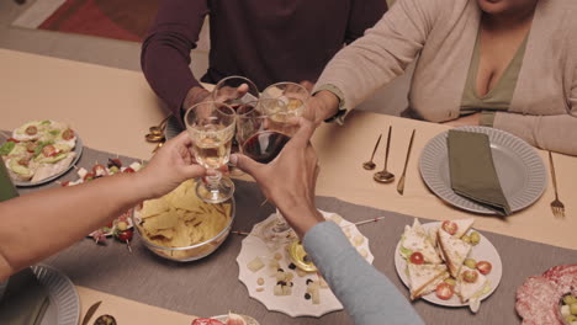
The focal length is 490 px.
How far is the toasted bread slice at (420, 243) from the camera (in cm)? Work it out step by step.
Opposite edges: (415, 218), (415, 260)
Actual size ≈ 10.0 cm
Apparent size = 260 − 218 = 42 px
Depth = focal length × actual size ÷ apparent size = 490 × 10.0 ÷ 42 = 116.7 cm
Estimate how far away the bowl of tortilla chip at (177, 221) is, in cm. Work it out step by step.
Opposite edges: (132, 218), (234, 218)
Actual size ≈ 24.3 cm
Apparent size = 234 − 132 = 102 px
Depth = focal length × actual size ÷ apparent size = 490 × 24.3 ÷ 102 = 116.7 cm
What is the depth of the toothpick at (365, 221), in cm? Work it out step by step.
Opposite edges: (349, 224), (384, 216)
Actual size ≈ 9.0 cm
Apparent size = √((384 − 349)² + (224 − 216)²) = 36 px
Depth = focal length × actual size ÷ apparent size = 490 × 9.0 ÷ 36 = 122.5 cm
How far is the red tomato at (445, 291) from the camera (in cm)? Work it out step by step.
Opposite edges: (434, 291), (454, 291)
Actual size ≈ 4.3 cm
Apparent size = 454 − 434 = 20 px
Depth = focal length × actual size ÷ apparent size = 490 × 4.3 ÷ 20 = 105.3 cm
